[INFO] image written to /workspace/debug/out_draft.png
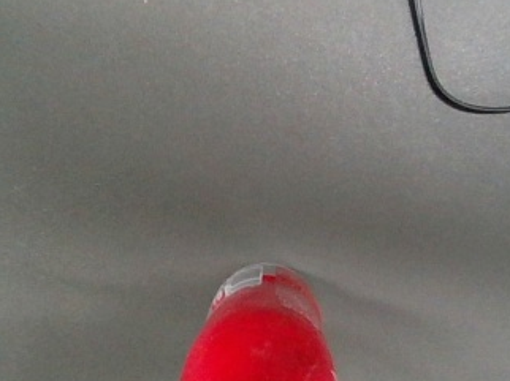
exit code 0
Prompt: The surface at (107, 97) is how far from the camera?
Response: Close to 11.6 inches.

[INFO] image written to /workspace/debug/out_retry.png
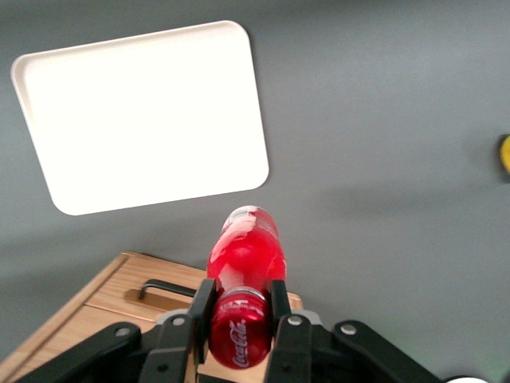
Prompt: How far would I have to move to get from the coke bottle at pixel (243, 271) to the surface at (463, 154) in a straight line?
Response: The distance is about 20.6 inches.

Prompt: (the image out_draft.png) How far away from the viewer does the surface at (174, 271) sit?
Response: Approximately 11.7 inches.

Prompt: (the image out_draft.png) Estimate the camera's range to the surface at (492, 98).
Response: Maybe 11.6 inches.

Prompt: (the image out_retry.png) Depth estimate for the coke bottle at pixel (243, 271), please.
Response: 6.0 inches from the camera.

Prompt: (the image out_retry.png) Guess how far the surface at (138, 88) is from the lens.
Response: Somewhere near 19.2 inches.

